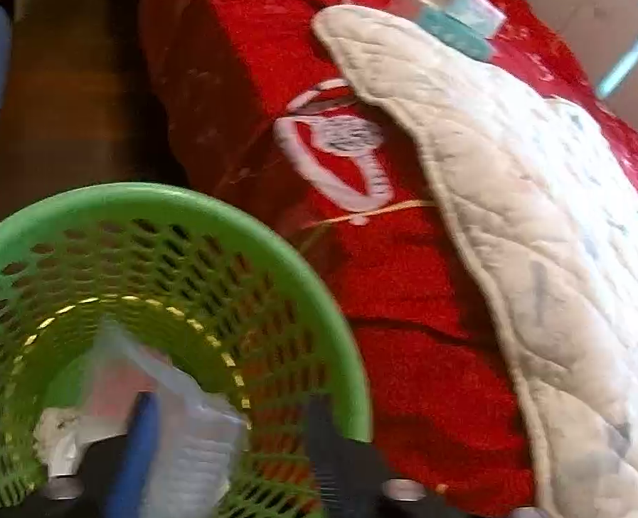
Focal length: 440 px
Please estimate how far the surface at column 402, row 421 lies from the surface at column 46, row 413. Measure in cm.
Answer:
31.5 cm
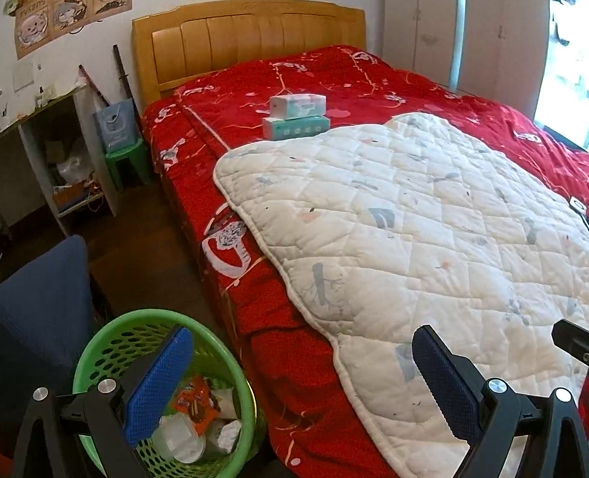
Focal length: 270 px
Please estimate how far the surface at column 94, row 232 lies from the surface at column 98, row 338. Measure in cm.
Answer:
125.6 cm
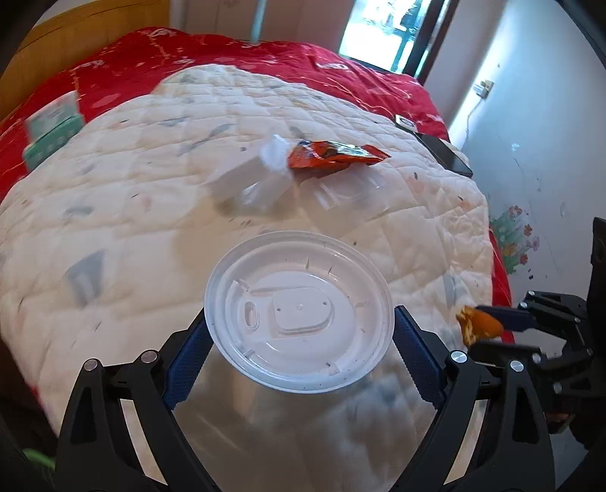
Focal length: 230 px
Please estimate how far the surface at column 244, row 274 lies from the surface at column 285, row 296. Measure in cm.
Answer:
2.4 cm
